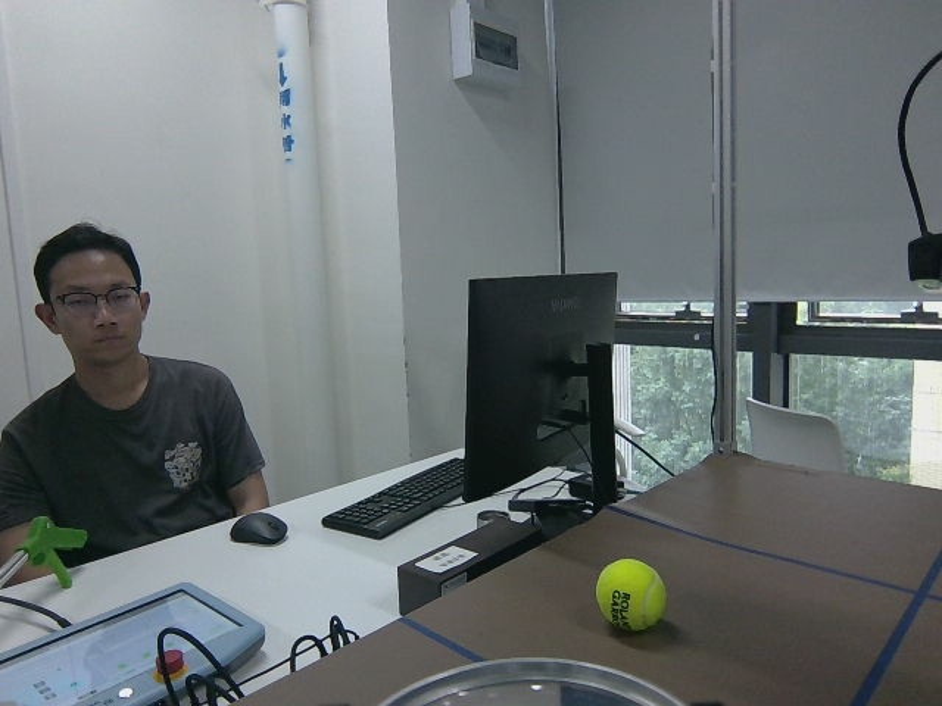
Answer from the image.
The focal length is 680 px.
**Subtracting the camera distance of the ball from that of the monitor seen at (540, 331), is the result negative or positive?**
Positive

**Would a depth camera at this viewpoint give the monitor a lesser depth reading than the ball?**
No

